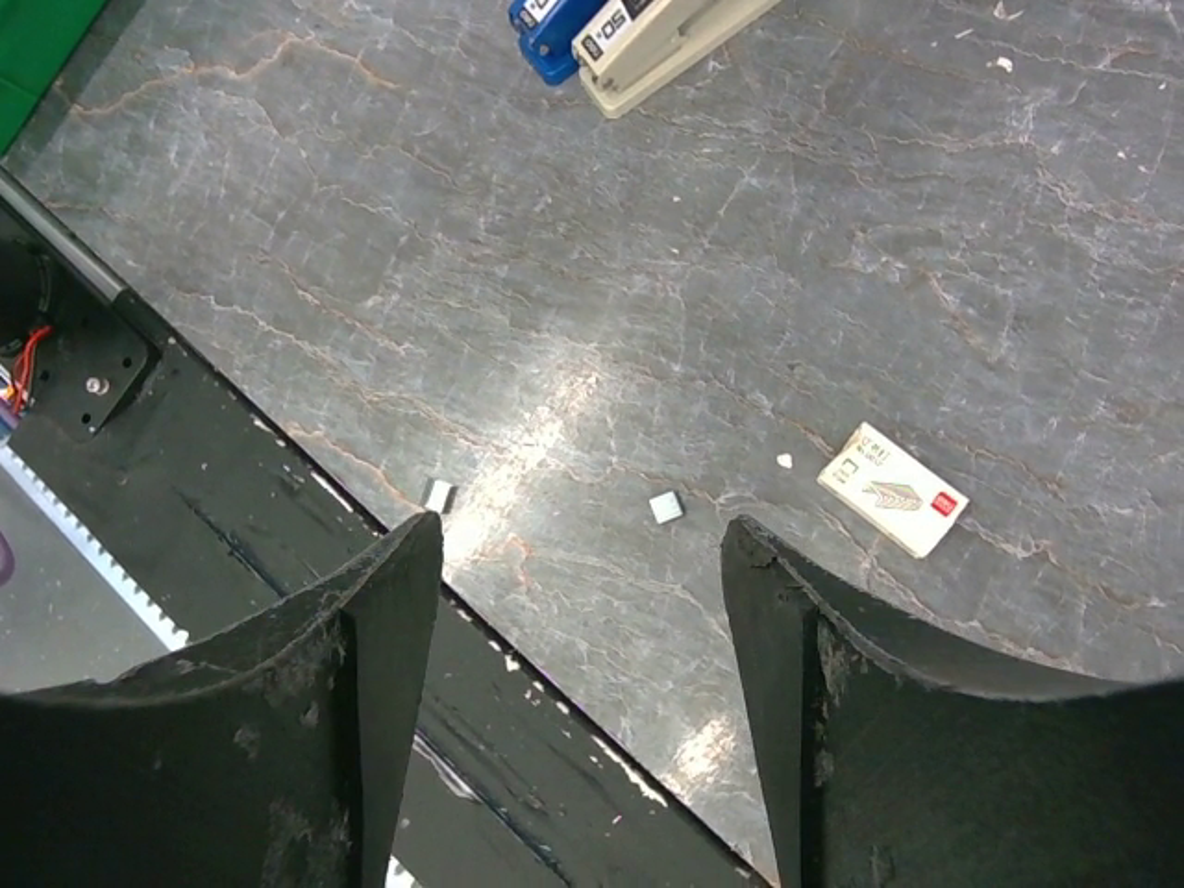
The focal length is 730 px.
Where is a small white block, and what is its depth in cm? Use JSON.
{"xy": [874, 476], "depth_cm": 30.5}
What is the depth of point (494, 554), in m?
0.357
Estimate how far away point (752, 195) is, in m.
0.344
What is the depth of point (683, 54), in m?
0.356
